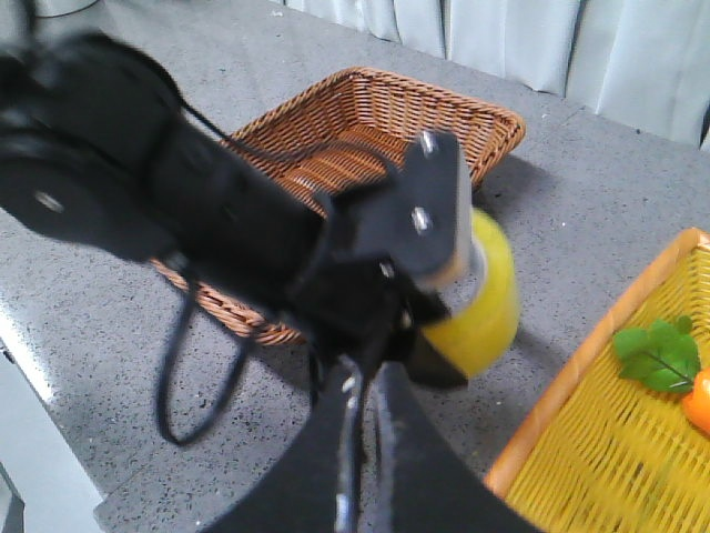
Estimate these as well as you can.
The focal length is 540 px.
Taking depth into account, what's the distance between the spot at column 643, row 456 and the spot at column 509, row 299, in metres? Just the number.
0.143
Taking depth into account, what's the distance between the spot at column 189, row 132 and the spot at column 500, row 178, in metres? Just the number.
0.429
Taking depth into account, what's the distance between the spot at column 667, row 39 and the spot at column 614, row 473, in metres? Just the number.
0.406
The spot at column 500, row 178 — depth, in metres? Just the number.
0.570
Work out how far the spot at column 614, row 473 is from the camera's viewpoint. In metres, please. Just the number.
0.338
